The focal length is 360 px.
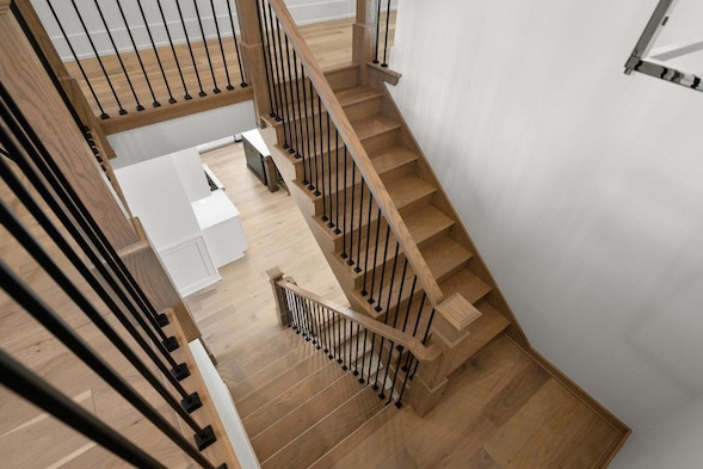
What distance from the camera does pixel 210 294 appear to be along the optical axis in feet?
16.9

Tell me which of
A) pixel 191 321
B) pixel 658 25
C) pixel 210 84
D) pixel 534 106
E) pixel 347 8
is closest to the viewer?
pixel 658 25

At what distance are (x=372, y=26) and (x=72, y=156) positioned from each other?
239cm

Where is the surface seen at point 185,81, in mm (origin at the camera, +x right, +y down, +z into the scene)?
(-1303, -1199, 2795)

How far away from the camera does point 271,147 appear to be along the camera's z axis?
2740 millimetres

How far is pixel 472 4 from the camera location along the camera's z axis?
2.29 m

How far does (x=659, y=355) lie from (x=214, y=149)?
840 cm

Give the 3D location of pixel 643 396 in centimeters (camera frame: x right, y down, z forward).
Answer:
(171, 95, 215)

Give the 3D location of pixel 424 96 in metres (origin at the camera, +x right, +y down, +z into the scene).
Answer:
(0.58, -1.11, 2.88)

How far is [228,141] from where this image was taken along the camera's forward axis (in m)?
8.46

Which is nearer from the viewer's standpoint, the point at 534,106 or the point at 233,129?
the point at 534,106

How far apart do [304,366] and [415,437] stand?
1392 mm

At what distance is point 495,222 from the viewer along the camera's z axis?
270 centimetres

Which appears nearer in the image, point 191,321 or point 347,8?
point 191,321

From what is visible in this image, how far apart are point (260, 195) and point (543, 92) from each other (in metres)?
5.76

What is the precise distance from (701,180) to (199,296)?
205 inches

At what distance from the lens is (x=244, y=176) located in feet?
24.9

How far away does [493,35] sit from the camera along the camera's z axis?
225 centimetres

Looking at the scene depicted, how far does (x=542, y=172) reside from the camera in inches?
89.2

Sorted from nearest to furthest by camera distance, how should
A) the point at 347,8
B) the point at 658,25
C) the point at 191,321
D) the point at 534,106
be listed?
the point at 658,25
the point at 191,321
the point at 534,106
the point at 347,8

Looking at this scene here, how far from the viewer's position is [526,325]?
277 cm

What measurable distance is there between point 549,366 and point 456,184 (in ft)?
4.98

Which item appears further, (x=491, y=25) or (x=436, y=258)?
(x=436, y=258)
